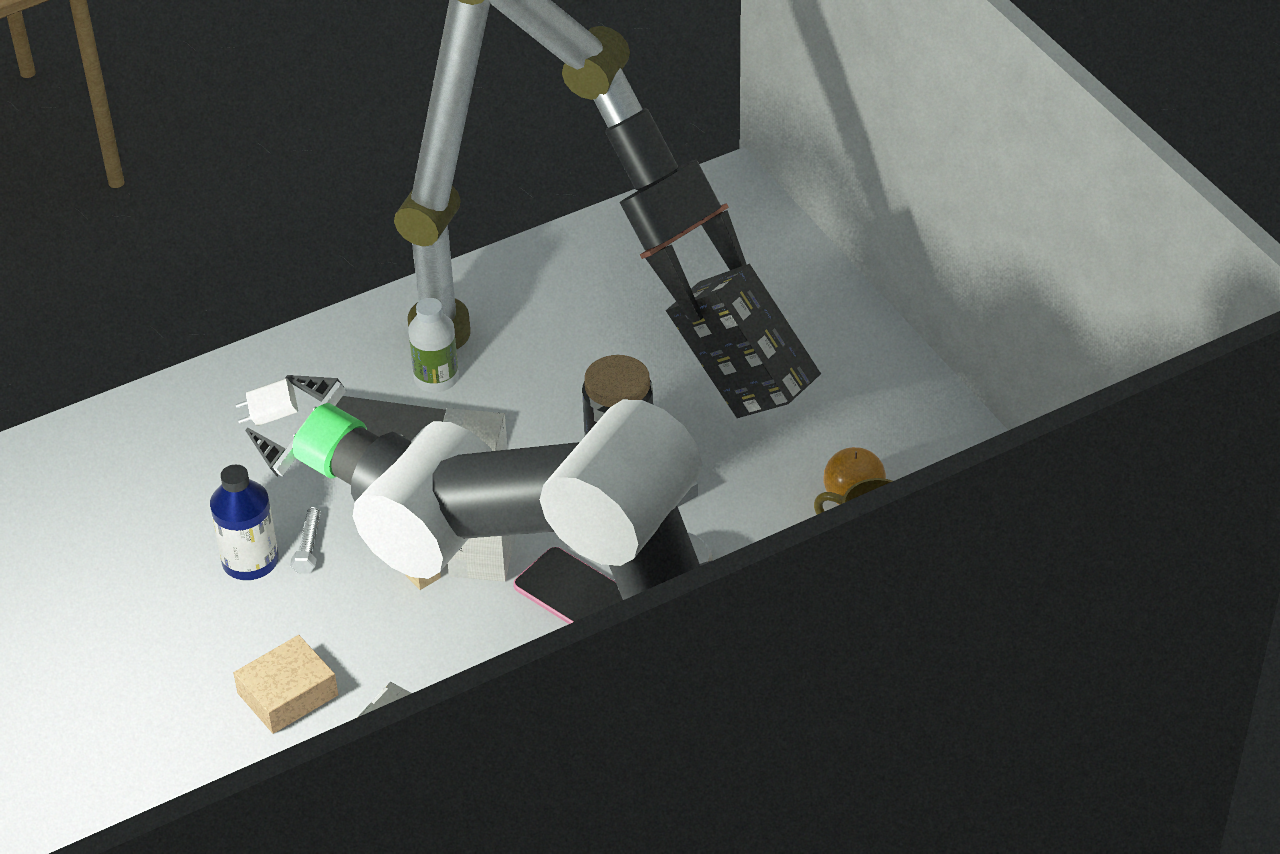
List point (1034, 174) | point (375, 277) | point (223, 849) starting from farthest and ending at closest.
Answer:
1. point (375, 277)
2. point (1034, 174)
3. point (223, 849)

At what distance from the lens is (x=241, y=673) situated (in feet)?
9.323

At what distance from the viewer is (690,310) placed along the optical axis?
2998 mm

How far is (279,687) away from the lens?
9.276 feet

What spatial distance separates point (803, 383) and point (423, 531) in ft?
1.959

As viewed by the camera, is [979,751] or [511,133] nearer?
[979,751]

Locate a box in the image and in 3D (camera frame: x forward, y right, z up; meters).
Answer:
[745, 343], at (2.979, 0.118, 0.093)

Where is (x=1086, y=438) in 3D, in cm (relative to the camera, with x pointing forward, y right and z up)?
(238.9, 40.0, -1.0)

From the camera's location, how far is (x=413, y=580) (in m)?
2.970

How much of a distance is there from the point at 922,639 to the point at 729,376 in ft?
2.116

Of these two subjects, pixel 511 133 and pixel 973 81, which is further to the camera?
pixel 511 133

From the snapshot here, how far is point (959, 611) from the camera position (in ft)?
8.092

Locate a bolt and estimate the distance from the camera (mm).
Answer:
(307,542), 2996 mm

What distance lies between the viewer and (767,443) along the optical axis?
3.115m

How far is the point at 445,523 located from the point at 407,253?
6.723ft

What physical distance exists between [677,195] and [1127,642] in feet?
2.381

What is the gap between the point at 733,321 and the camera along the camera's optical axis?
2.970 metres

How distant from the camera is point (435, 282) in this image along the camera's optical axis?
3163 millimetres

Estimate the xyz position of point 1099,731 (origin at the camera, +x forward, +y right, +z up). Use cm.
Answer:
(275.2, 47.4, -31.4)
